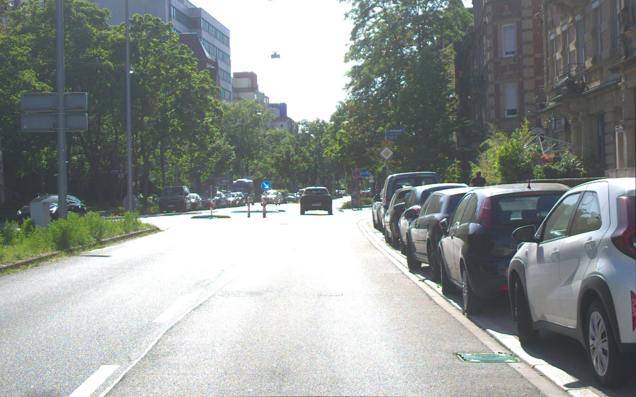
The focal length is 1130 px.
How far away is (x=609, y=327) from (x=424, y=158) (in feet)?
233

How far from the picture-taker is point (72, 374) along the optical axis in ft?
30.0

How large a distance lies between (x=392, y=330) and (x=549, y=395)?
383 centimetres

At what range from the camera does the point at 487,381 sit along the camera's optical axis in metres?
9.14

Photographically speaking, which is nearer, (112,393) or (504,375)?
(112,393)

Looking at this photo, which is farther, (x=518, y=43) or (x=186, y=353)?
(x=518, y=43)

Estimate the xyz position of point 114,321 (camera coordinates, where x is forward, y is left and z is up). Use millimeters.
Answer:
(12797, 2275, -1420)

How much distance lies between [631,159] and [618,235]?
27.5 m

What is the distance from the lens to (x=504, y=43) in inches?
2687

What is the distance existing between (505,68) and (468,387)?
61.1 meters

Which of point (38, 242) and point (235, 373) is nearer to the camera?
point (235, 373)

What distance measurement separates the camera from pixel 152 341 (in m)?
11.1

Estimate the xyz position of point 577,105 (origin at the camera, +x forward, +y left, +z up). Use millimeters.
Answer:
(42782, -9845, 3354)

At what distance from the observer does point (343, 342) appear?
11371 millimetres

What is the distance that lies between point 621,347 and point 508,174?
3415 cm

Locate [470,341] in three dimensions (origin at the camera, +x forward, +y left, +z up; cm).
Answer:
(1148, -157, -148)

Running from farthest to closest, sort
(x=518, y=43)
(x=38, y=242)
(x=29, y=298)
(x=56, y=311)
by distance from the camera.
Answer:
(x=518, y=43), (x=38, y=242), (x=29, y=298), (x=56, y=311)

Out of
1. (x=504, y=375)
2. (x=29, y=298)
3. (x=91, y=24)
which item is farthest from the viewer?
(x=91, y=24)

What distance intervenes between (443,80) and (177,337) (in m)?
68.8

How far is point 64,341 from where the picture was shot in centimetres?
1114

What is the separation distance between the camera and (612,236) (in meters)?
8.35

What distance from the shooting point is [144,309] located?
46.6 ft

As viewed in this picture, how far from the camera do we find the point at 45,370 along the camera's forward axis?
935 centimetres
